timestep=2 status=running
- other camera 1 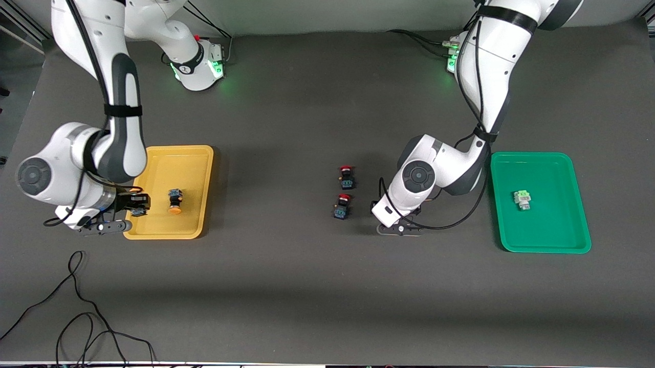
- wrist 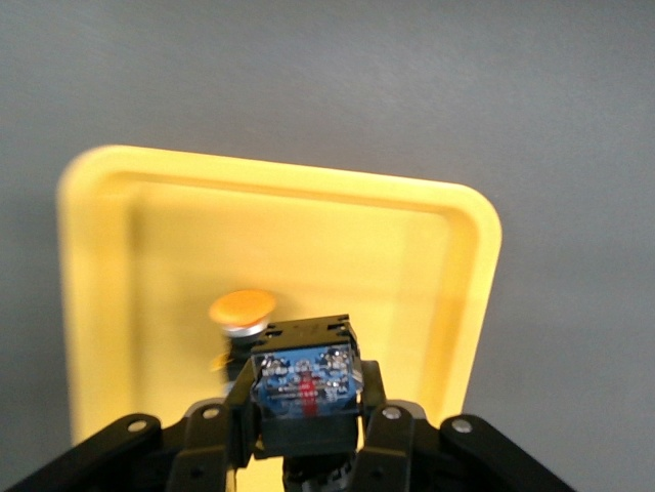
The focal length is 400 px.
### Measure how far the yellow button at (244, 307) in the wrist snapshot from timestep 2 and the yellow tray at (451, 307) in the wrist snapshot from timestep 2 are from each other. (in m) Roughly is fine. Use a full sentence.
Taking depth into account, the yellow button at (244, 307) in the wrist snapshot from timestep 2 and the yellow tray at (451, 307) in the wrist snapshot from timestep 2 are 0.14 m apart.

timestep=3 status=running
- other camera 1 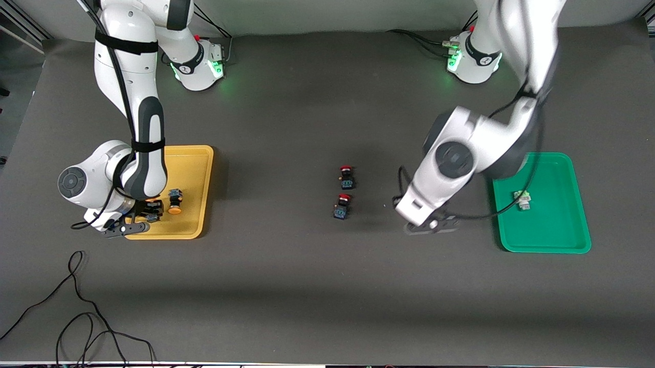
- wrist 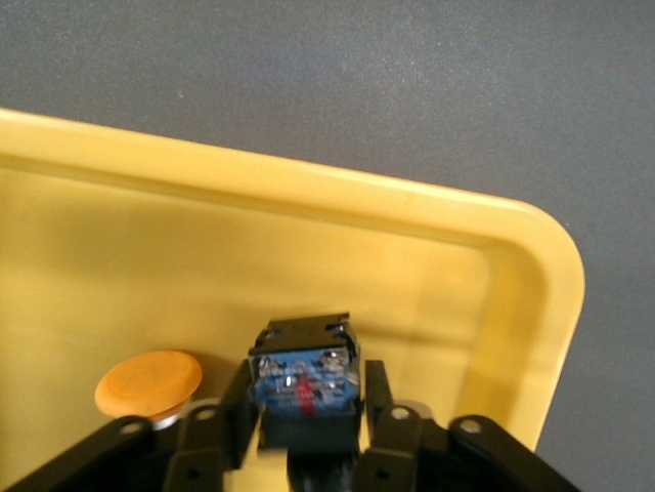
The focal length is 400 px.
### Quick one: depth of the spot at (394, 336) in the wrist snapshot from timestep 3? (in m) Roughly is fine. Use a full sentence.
The camera is separated from the spot at (394, 336) in the wrist snapshot from timestep 3 by 0.18 m.

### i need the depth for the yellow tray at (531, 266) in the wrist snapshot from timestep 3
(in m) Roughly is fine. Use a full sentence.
From the look of it, the yellow tray at (531, 266) in the wrist snapshot from timestep 3 is 0.16 m from the camera.

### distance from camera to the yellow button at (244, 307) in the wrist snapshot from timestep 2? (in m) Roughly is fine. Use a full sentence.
Seen from the camera, the yellow button at (244, 307) in the wrist snapshot from timestep 2 lies at a depth of 0.26 m.

